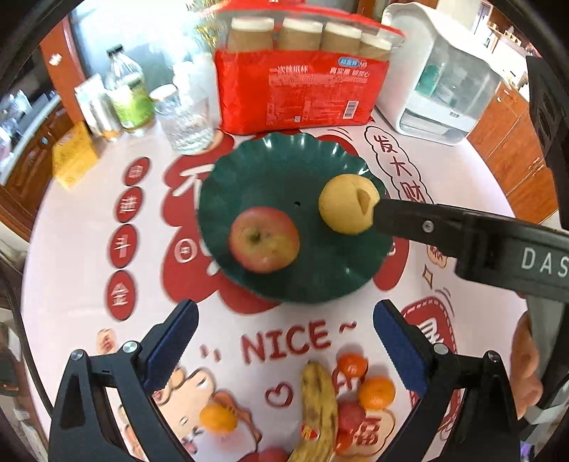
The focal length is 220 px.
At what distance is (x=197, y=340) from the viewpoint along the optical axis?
0.655 feet

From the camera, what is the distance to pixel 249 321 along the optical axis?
214 mm

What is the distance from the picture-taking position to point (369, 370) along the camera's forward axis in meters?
0.197

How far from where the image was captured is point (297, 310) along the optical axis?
222 mm

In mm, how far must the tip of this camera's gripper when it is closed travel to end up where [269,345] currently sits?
104

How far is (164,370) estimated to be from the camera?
0.067 m

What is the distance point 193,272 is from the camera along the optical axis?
230 mm

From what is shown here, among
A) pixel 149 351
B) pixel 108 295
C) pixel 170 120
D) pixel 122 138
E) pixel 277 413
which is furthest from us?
pixel 122 138

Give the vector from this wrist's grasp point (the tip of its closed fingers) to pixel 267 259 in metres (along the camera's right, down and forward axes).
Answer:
(-0.014, -0.019, 0.058)

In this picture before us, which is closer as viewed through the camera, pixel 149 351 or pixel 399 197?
pixel 149 351

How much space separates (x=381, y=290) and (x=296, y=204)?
0.148 m

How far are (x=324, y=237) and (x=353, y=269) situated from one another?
51 mm

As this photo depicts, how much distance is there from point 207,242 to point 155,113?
1.061ft

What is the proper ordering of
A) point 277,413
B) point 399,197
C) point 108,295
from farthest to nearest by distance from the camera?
1. point 399,197
2. point 108,295
3. point 277,413

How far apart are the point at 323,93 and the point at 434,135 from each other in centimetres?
30.7

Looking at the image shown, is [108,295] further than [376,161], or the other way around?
[376,161]

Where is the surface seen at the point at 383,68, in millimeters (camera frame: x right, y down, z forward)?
(161, -277, 242)

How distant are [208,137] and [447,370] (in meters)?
0.378

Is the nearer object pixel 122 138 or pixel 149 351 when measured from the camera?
pixel 149 351

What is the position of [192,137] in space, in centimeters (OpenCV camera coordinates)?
(-13.7, -15.8, 28.7)

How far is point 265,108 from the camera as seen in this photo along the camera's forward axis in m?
0.279

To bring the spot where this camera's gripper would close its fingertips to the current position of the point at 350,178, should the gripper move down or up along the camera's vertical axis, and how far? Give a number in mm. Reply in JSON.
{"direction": "up", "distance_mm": 100}

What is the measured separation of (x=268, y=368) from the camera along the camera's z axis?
0.194 meters

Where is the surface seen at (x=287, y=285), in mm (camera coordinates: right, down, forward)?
(4, 45, 215)

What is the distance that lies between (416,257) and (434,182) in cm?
17.5

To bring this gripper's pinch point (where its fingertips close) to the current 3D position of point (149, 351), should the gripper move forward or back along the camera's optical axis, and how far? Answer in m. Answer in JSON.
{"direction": "back", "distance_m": 0.066}

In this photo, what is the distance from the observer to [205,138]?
30.3cm
